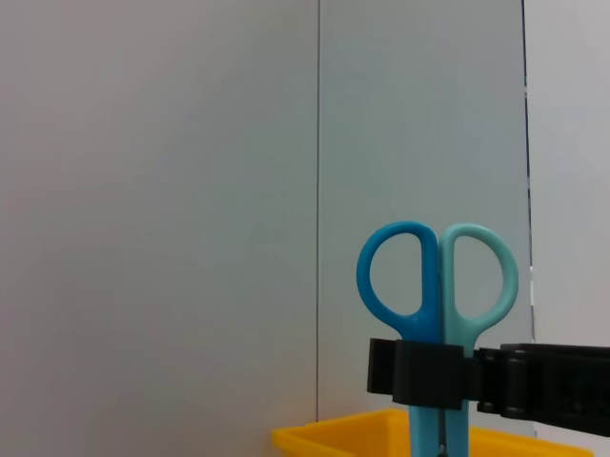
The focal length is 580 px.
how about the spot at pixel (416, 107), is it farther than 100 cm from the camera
No

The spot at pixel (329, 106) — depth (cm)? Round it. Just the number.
54

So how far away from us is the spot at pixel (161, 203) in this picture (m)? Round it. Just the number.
0.41

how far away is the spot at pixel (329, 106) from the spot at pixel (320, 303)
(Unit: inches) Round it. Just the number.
7

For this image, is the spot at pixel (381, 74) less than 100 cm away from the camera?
Yes

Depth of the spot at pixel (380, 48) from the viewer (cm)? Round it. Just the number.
60

